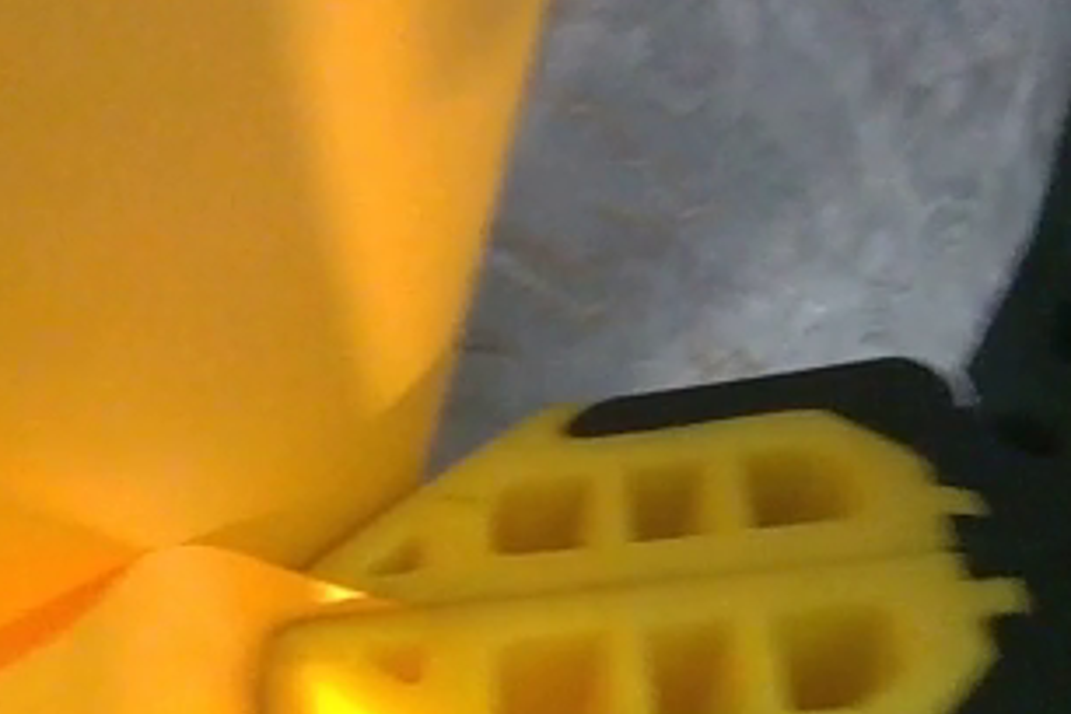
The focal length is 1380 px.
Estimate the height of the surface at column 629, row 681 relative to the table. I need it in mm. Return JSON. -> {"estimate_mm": 37}
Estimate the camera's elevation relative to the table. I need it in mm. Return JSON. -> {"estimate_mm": 85}
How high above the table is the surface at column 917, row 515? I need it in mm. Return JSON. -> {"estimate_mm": 51}
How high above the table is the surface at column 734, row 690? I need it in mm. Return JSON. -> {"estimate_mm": 45}
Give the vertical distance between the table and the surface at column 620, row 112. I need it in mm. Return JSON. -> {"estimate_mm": 0}
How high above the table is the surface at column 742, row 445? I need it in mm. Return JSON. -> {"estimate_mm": 33}
